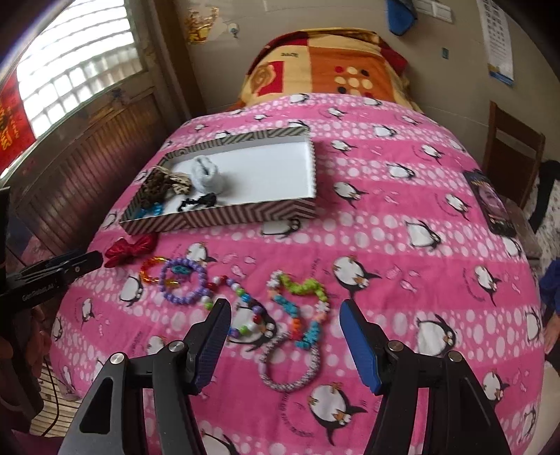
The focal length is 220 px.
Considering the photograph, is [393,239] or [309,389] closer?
[309,389]

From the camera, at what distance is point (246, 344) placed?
0.196m

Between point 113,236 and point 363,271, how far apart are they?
43.7cm

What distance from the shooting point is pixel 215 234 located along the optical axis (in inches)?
11.35

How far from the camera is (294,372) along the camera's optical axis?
0.569ft

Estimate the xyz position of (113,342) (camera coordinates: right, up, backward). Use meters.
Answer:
(-0.228, -0.127, -0.205)

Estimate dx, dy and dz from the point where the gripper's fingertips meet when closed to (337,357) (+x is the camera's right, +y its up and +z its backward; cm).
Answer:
(5.0, -6.4, -4.6)

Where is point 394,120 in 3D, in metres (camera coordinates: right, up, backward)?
(0.270, 0.304, -0.397)

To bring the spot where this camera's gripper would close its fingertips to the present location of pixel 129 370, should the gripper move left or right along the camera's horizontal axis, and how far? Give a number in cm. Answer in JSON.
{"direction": "left", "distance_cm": 6.0}

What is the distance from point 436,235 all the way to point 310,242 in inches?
6.91

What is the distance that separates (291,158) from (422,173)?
0.799 feet

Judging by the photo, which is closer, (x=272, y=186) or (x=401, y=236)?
(x=401, y=236)

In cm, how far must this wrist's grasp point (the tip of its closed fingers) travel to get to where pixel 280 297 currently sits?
8.7

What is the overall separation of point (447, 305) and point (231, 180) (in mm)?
369

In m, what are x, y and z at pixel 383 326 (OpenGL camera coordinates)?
(0.099, -0.076, -0.184)

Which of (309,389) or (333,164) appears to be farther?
(333,164)

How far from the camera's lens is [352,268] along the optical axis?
228 millimetres

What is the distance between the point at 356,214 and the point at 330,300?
12.8 centimetres

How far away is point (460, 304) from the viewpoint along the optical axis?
6.96 inches

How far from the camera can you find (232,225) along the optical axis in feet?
0.960

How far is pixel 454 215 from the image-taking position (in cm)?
24.9

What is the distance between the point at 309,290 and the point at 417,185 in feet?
0.839

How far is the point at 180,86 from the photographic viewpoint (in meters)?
0.621

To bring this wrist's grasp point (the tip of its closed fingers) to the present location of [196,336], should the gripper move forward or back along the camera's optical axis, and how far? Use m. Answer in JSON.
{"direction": "back", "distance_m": 0.047}

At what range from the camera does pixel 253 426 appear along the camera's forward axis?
14.4 cm

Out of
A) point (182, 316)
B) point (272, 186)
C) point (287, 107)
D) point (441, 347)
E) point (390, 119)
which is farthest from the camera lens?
point (287, 107)

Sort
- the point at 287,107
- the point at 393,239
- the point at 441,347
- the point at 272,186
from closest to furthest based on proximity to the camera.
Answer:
the point at 441,347, the point at 393,239, the point at 272,186, the point at 287,107
